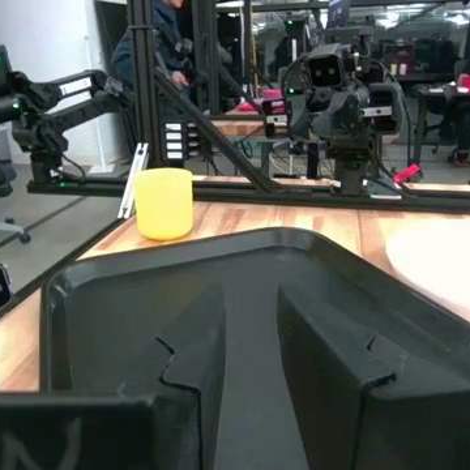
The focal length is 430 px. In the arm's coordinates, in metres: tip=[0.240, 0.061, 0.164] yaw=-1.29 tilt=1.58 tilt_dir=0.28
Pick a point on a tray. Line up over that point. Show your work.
Tray: at (235, 261)
Spot straight below the gripper: below the image
Gap right in the image ≈ -0.004 m
Gap up in the image ≈ 0.403 m
Image right, in the arm's axes = (cos(yaw), sin(yaw)) = (cos(-1.29), sin(-1.29)) = (0.277, -0.961)
Image up, in the arm's axes = (-sin(yaw), cos(yaw)) = (0.961, 0.277)
Move = gap right × image right + gap up × image up = -0.004 × (0.277, -0.961) + 0.403 × (0.961, 0.277) = (0.386, 0.115) m
Target = tip + move = (0.240, 0.061) + (0.386, 0.115) = (0.626, 0.176) m
Length of the move = √(0.386² + 0.115²) = 0.403 m
Lined up already (within 0.02 m)? 0.403 ≥ 0.02, so no
